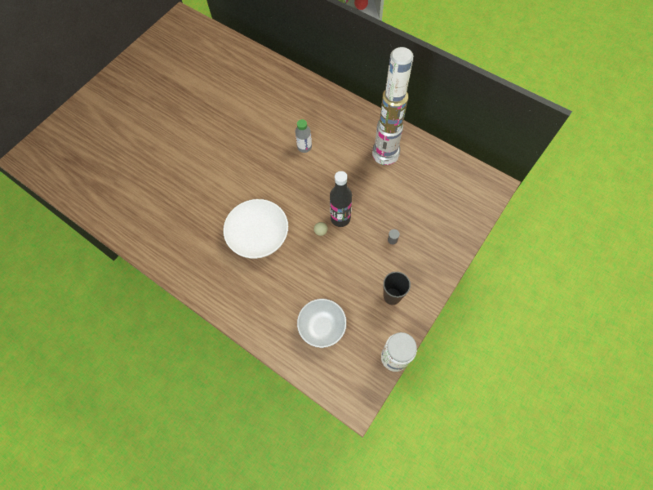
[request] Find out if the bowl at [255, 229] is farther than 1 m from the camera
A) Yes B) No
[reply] A) Yes
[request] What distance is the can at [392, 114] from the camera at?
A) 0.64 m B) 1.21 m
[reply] B) 1.21 m
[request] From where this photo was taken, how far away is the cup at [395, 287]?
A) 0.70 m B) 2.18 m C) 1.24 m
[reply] C) 1.24 m
